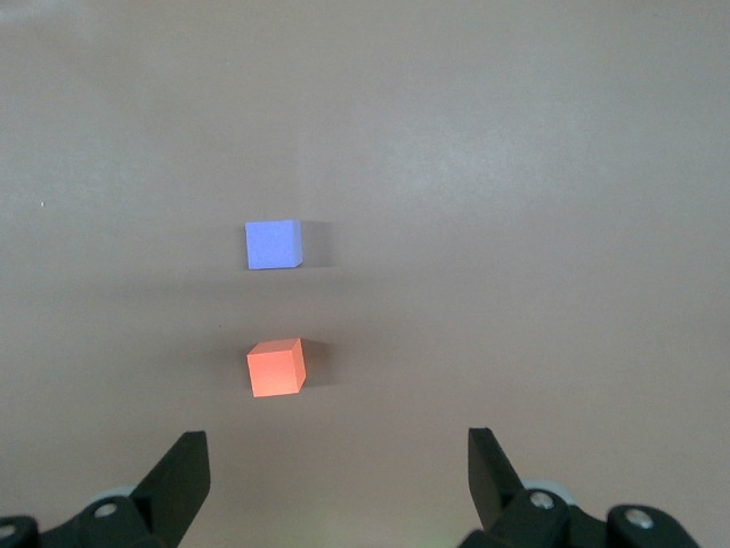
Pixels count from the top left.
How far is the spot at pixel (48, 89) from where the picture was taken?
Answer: 60.2 cm
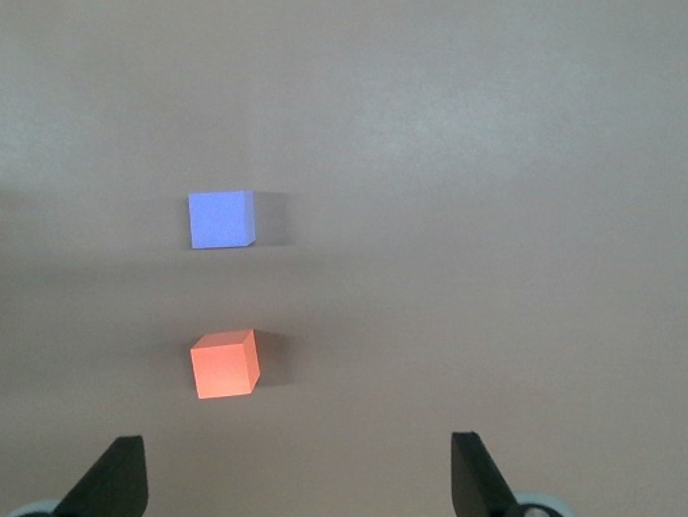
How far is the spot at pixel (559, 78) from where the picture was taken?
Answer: 58.8 cm
